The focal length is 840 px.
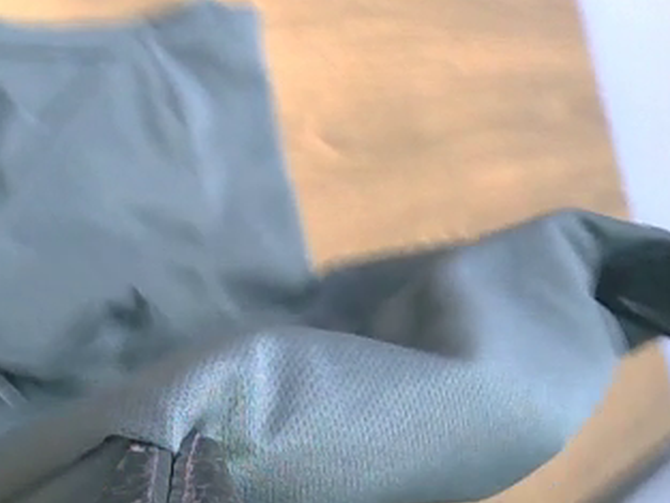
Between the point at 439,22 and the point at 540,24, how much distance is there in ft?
0.470

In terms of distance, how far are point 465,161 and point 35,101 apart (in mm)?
301

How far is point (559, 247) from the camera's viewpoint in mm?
249

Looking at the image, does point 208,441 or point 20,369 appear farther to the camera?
point 20,369

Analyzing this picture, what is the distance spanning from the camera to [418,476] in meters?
0.175

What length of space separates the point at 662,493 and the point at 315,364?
57.0cm

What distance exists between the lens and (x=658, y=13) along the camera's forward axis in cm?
73.6

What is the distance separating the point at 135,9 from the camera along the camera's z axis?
0.366 metres

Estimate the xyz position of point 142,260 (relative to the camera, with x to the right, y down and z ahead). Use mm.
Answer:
(-78, 3, 335)

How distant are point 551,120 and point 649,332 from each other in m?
0.397

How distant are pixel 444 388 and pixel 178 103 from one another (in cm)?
22.9

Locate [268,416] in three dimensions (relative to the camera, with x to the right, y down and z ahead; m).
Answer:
(-0.012, 0.031, 0.156)

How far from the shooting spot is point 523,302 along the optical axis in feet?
0.749

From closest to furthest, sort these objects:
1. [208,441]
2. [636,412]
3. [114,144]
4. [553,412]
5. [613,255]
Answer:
[208,441], [553,412], [613,255], [114,144], [636,412]

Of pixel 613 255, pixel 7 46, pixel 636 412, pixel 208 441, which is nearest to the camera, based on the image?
pixel 208 441

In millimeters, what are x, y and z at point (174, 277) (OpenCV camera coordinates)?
(-67, 11, 345)

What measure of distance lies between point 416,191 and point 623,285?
23.4 cm

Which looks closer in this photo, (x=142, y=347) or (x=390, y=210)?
(x=142, y=347)

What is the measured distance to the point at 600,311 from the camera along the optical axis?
252 mm

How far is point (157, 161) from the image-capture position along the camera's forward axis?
35.4cm

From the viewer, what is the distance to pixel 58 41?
0.329 m

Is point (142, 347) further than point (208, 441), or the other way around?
point (142, 347)

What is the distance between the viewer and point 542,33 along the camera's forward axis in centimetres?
67.1
